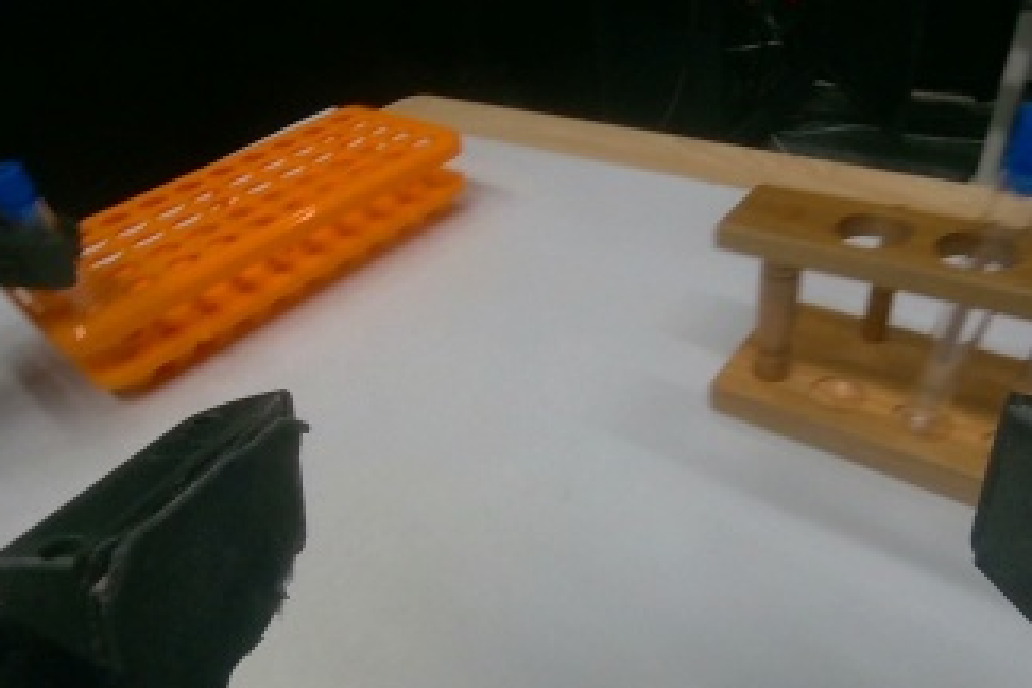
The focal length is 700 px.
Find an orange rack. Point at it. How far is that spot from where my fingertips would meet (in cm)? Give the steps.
Where the fingertips would meet: at (620, 419), depth ≈ 11.2 cm
Orange rack: at (221, 243), depth ≈ 35.9 cm
Ahead = object depth - fingertip depth = 35.9 - 11.2 = 24.7 cm
Right of the fingertips ≈ -18.8 cm
Down from the fingertips ≈ -7.7 cm
Distance = √(ahead² + right² + down²) = √(24.7² + (-18.8)² + (-7.7)²) = 32.0 cm
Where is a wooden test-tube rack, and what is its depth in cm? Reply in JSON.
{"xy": [817, 377], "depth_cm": 26.9}
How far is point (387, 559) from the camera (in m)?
0.249
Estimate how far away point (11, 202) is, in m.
0.278
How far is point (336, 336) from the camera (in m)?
0.360
